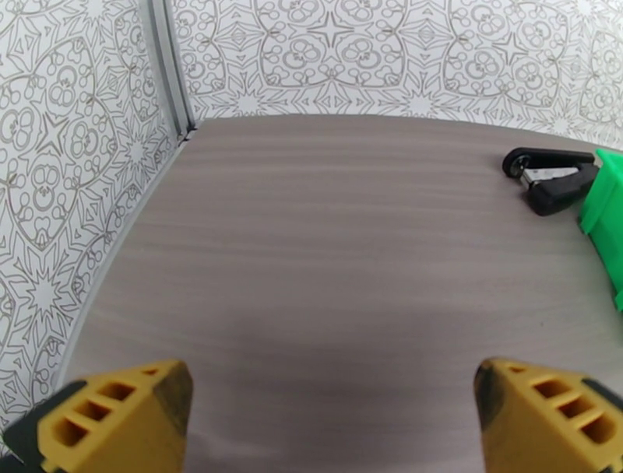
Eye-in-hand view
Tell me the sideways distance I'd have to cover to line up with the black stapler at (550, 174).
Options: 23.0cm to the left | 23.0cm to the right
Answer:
23.0cm to the right
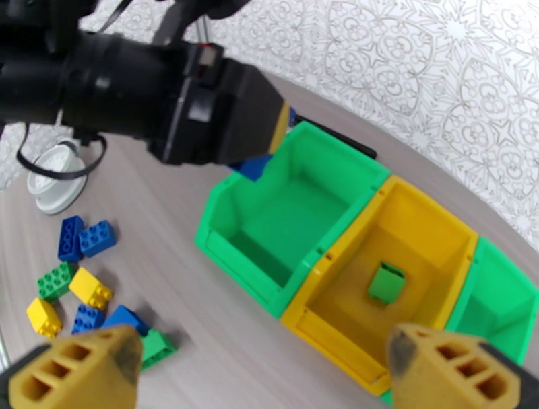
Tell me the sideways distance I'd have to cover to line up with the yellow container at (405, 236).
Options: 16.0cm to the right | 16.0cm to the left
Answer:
16.0cm to the right
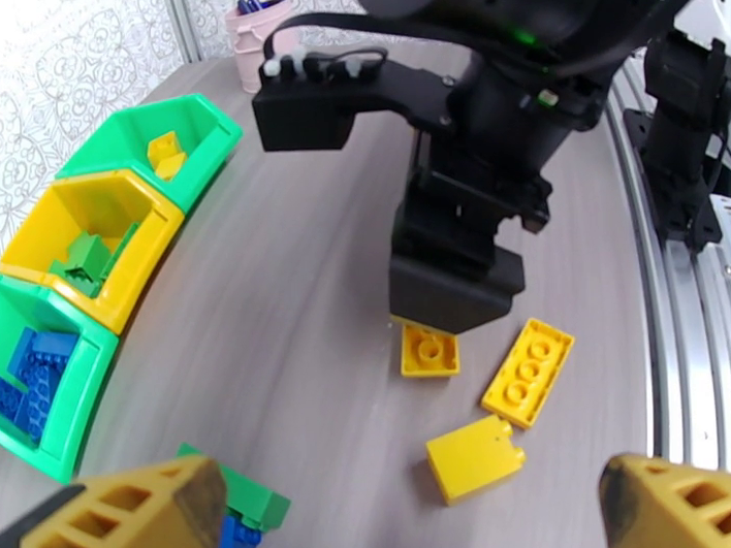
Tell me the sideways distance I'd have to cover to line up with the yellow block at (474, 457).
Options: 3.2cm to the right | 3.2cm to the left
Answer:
3.2cm to the right
